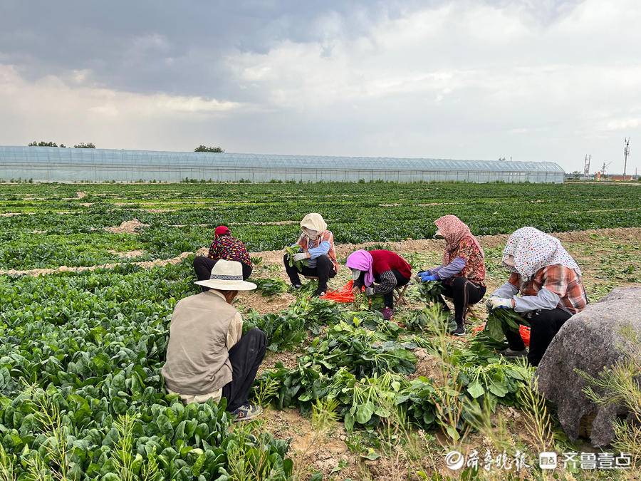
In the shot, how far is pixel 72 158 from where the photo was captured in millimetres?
50719

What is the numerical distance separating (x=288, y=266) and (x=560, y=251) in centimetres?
471

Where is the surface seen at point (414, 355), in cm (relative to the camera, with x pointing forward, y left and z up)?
(496, -103, -127)

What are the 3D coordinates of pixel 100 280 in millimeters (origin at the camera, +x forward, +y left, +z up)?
(7824, 3837, -694)

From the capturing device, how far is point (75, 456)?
284cm

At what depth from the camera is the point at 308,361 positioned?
4.85m

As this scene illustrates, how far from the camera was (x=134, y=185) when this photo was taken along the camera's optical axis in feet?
150

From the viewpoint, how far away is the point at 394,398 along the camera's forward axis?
3.94 meters

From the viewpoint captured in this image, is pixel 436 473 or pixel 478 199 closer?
pixel 436 473

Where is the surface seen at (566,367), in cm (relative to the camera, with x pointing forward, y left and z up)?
(378, -207, -107)

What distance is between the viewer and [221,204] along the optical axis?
2627 cm

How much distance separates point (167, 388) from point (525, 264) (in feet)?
12.6

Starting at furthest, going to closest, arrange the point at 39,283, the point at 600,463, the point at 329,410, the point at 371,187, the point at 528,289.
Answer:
the point at 371,187 > the point at 39,283 > the point at 528,289 > the point at 600,463 > the point at 329,410

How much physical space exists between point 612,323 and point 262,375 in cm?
318

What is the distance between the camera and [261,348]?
425cm

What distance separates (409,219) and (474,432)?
602 inches

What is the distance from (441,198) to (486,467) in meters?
31.4

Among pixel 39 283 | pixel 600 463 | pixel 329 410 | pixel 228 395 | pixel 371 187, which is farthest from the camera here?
pixel 371 187

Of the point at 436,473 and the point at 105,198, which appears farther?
the point at 105,198

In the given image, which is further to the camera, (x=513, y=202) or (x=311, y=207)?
(x=513, y=202)

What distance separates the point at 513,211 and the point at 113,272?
18.7 meters

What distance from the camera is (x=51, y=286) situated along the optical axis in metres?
7.18

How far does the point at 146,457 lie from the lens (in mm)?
2941
